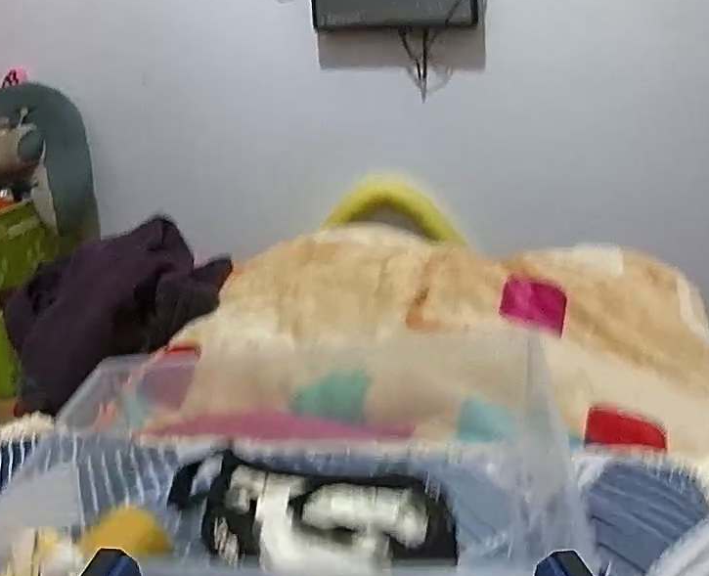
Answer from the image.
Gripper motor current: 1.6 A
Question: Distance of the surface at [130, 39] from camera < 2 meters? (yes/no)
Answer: Yes.

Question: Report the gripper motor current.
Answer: 1.6 A

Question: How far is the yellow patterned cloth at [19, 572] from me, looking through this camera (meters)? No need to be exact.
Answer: 0.2 meters.

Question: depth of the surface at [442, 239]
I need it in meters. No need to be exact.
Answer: 1.6 meters.

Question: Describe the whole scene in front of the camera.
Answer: A clear plastic container sits in the foreground on striped fabric, with a black and white item and something yellow in it or near it. Behind it is a large cream and tan blanket with colourful patches, next to a heap of dark purple cloth. A pale wall fills the background, with a dark device mounted on it and a curved yellow object in front of it.

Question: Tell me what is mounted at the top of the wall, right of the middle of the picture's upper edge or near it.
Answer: It is a dark, box-shaped device with thin cables hanging below it.

